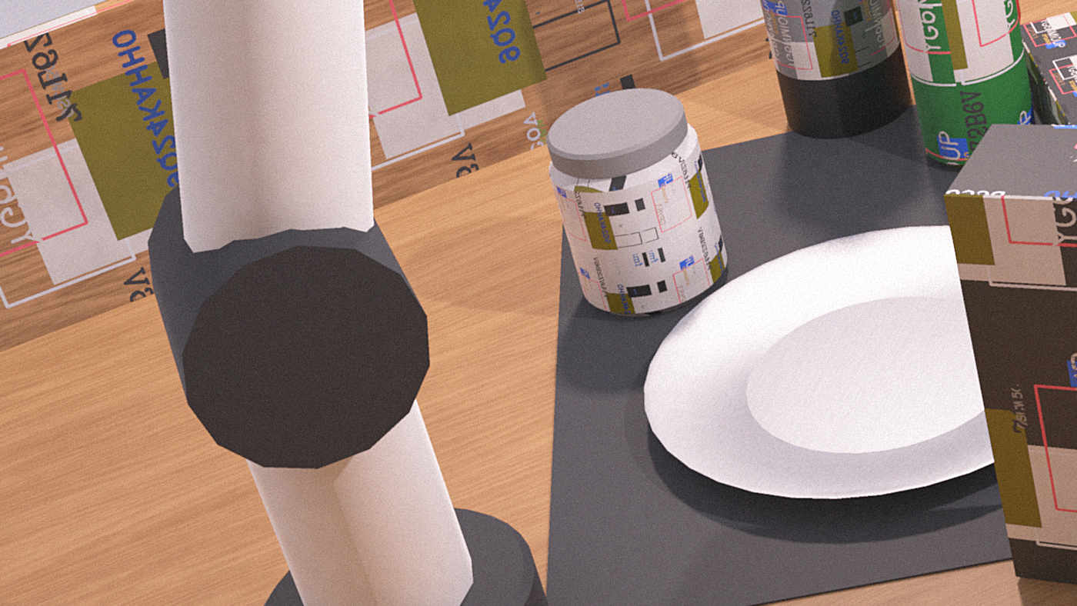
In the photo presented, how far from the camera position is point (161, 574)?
1.11 metres

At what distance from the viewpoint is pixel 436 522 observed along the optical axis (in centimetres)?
95.1

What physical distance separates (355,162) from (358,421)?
0.341 feet

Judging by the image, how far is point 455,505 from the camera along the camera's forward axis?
1.10 m

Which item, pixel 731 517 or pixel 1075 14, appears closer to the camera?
pixel 731 517

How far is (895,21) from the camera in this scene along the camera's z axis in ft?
4.30

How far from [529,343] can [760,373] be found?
150 mm

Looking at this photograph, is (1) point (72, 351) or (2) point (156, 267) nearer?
(2) point (156, 267)

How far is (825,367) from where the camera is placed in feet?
3.64

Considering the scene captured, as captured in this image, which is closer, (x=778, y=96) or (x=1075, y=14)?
(x=1075, y=14)

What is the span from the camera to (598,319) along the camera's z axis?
121.3cm

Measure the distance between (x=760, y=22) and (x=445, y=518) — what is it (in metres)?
0.74

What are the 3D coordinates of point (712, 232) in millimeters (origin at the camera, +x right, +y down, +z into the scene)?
(94, -38, 1197)

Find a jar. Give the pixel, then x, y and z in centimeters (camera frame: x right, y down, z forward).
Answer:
(635, 202), at (5.1, -5.2, 116.1)

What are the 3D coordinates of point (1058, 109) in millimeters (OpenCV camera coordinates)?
(280, -104, 1195)

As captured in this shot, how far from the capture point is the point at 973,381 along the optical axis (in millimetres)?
1066

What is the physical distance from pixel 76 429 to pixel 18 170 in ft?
0.94

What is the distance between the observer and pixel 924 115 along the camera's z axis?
1244 millimetres
